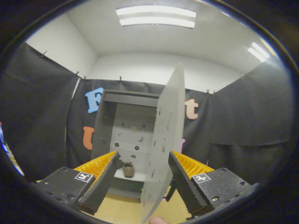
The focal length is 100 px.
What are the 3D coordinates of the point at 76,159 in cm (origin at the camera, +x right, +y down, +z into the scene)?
(-90.6, 68.5, 86.2)

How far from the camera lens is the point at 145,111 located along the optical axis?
2.818ft

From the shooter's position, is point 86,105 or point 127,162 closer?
point 127,162

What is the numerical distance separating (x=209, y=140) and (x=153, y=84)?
38.59 inches

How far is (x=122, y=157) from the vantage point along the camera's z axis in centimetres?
74.8

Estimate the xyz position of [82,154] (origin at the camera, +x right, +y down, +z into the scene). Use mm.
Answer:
(-793, 591, 889)

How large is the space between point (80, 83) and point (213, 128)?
1.85 m

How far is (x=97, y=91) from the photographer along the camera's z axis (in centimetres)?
110.6

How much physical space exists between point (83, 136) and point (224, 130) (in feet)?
5.15

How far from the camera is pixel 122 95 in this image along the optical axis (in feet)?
1.93

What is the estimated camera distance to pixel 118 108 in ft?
2.82

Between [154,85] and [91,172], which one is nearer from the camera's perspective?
[91,172]

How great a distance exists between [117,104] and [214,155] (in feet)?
3.77

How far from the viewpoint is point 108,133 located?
72.9 centimetres

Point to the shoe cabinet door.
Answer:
(166, 140)

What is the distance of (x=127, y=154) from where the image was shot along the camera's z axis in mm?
758

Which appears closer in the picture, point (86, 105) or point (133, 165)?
point (133, 165)

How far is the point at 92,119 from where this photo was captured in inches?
39.94
